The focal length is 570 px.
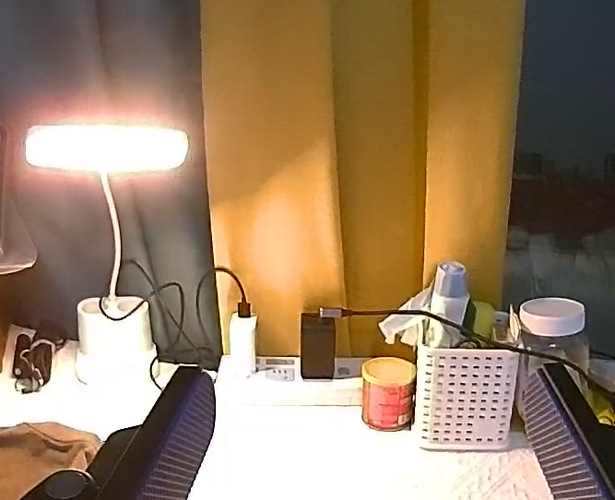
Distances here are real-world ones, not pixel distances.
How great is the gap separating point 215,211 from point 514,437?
40.4cm

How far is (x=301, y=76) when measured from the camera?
530 millimetres

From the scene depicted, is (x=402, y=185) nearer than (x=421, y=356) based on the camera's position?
No

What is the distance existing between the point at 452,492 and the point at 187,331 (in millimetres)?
376

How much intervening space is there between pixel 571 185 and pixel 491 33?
1.244 ft

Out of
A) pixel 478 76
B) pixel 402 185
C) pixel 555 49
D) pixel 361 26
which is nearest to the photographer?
pixel 478 76

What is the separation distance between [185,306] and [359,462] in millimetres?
291

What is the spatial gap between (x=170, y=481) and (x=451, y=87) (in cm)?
47.9

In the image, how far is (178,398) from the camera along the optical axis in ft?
0.34

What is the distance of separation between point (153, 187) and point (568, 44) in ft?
1.90

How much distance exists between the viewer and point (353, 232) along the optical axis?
614mm

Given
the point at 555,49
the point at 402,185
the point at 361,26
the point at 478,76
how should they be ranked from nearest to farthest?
the point at 478,76
the point at 361,26
the point at 402,185
the point at 555,49

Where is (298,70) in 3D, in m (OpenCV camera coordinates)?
(-0.011, -0.172, 0.529)

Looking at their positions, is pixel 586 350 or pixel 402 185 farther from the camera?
pixel 402 185

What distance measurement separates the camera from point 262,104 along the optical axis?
560mm

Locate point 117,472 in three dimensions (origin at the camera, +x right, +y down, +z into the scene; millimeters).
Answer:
(-31, 35, 83)

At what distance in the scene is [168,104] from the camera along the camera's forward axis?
1.930 feet

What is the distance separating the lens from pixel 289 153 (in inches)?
22.49

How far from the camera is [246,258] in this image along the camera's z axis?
638mm

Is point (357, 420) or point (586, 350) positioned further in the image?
point (357, 420)

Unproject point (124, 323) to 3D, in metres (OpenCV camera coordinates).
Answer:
(-0.223, 0.089, 0.662)

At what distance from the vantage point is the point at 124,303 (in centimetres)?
68.3

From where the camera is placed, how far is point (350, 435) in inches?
22.18
